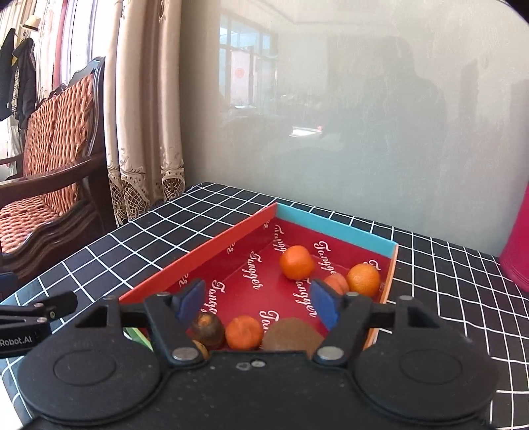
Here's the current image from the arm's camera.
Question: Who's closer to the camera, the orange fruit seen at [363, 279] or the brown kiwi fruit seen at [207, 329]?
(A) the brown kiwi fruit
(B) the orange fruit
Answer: A

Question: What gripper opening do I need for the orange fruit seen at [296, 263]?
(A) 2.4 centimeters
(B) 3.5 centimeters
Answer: B

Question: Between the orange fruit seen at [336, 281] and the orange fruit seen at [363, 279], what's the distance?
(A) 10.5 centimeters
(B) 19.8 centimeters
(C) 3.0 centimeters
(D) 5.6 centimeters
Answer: C

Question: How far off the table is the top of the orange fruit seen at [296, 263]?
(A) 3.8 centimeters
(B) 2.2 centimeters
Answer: A

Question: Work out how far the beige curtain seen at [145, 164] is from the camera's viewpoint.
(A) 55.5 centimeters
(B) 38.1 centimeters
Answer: A

